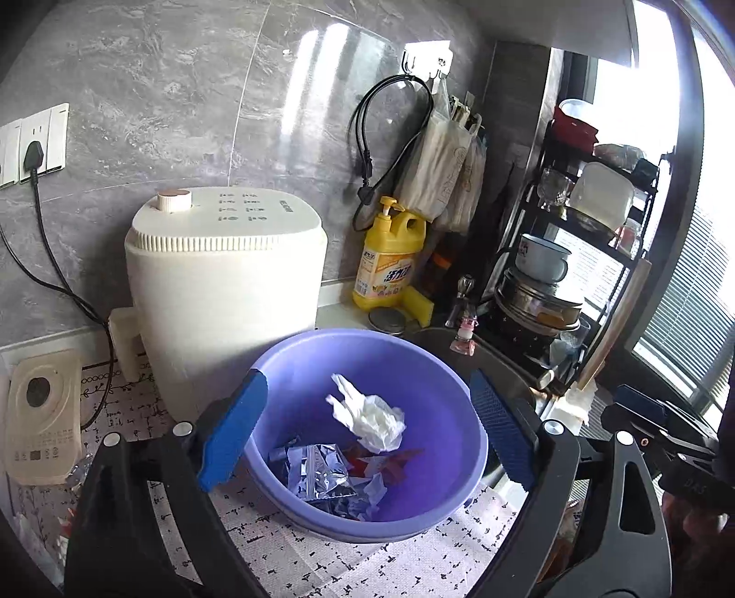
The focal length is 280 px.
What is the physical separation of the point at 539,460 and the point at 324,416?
282mm

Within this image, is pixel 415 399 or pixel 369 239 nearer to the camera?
pixel 415 399

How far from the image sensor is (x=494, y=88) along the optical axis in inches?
21.80

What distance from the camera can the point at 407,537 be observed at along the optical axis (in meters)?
0.129

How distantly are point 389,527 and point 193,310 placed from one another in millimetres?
207

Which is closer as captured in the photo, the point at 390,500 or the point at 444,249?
the point at 390,500

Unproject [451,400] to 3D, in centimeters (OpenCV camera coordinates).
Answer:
(8.0, 9.9, 24.4)

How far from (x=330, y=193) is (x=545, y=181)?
0.475m

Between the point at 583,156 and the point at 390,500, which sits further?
the point at 583,156

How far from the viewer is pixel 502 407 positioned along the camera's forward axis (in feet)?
0.277

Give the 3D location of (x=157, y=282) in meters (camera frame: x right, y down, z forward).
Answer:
(-0.160, -0.010, 0.173)

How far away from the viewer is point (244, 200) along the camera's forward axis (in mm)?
279

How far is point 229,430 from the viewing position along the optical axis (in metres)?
0.079

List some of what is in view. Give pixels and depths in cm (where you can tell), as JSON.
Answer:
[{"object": "yellow detergent bottle", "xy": [390, 263], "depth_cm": 57.1}, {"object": "white air fryer", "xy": [225, 275], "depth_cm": 19.4}, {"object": "induction cooker", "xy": [41, 415]}, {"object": "crumpled white tissue", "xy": [372, 416]}, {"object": "purple bucket", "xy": [463, 416], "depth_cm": 22.5}]

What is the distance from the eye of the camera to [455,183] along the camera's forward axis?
1.818 feet

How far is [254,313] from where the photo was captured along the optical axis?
0.225 m

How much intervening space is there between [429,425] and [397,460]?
0.061 metres

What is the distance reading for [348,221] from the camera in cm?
54.9
